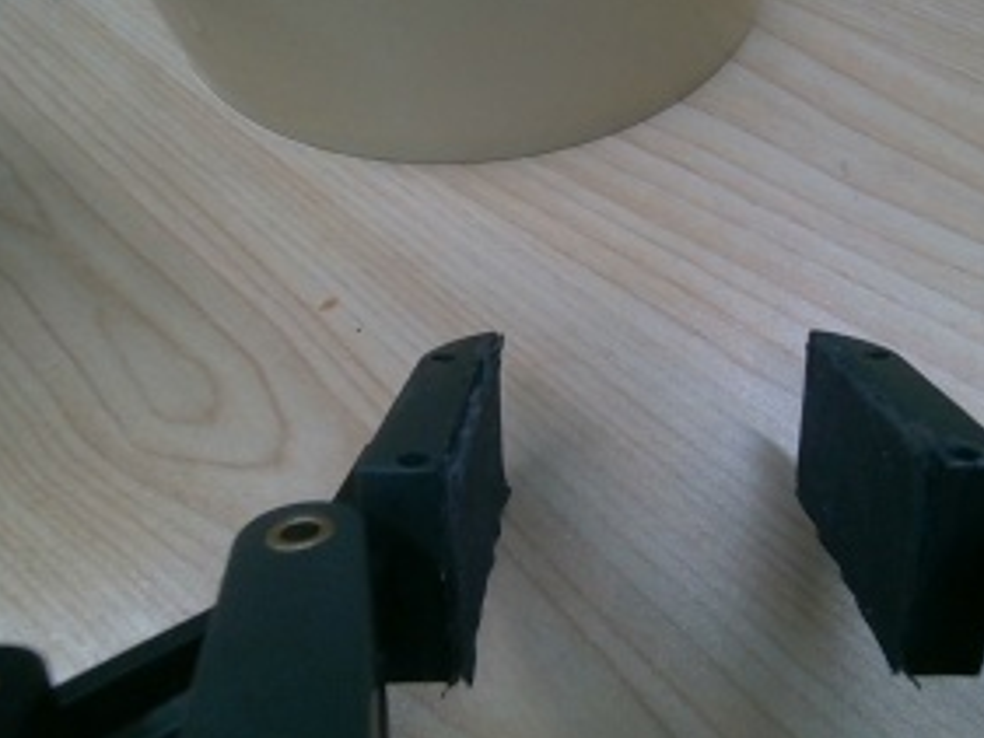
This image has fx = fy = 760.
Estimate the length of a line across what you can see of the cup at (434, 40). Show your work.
Physical size ≈ 10.6 cm
Edge pixels: (180, 40), (740, 40)
Apparent size = 740 − 180 = 560 px
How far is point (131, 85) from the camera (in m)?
0.15
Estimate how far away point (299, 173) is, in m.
0.14
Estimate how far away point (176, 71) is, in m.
0.16
